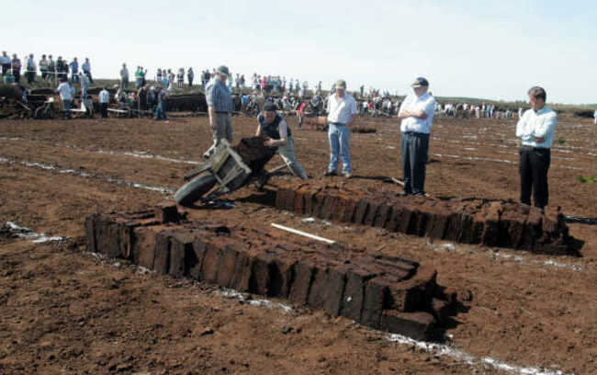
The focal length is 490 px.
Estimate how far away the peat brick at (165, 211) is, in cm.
557.0
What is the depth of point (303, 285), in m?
4.422
